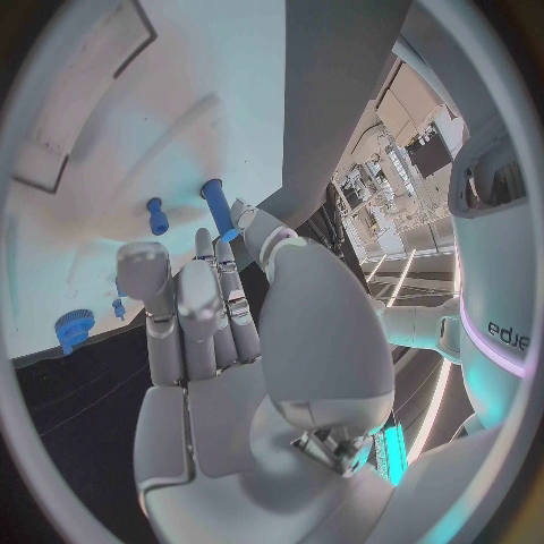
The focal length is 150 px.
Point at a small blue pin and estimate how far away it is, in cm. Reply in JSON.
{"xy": [154, 217], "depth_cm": 8.7}
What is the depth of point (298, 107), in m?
0.106
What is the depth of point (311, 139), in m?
0.161
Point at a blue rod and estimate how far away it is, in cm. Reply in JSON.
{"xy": [218, 211], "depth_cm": 11.4}
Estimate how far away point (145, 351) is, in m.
0.595
